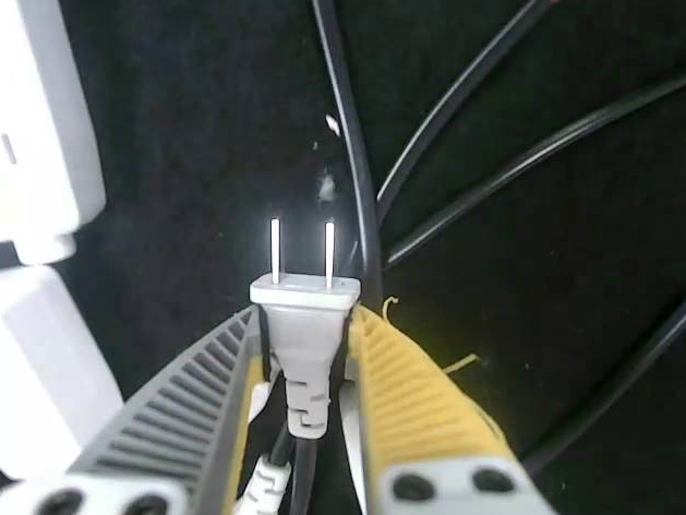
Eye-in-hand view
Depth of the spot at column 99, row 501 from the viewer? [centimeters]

Approx. 6.9 centimeters.

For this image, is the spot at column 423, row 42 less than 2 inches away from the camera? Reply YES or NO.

NO.

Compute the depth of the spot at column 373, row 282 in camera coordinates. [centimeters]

Approx. 12.2 centimeters.

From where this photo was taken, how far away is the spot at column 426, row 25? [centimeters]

Approx. 10.7 centimeters.

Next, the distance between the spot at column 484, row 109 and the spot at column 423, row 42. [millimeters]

Approx. 20 millimeters.

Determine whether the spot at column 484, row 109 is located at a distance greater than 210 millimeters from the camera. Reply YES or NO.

NO.

